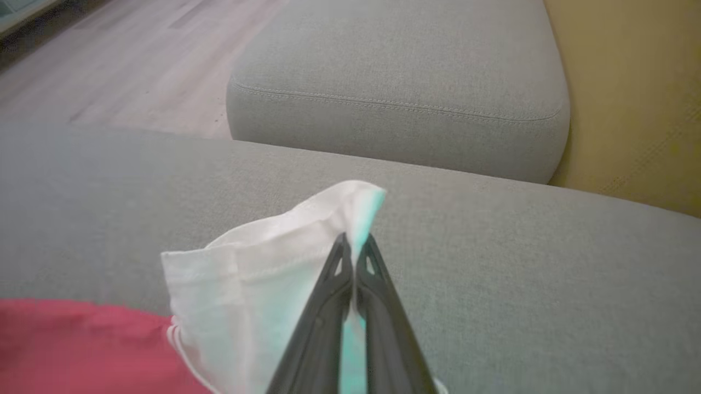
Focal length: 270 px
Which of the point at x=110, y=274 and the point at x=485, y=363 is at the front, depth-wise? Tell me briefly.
The point at x=485, y=363 is closest.
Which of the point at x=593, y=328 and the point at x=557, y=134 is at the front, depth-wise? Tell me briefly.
The point at x=593, y=328 is closest.
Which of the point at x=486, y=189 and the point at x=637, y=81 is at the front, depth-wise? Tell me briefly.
The point at x=486, y=189 is closest.
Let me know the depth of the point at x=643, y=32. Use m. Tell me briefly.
0.295 m or so.
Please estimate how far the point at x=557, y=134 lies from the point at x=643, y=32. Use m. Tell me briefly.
approx 0.142 m
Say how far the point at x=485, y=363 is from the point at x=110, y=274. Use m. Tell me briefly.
It comes to 0.296 m.
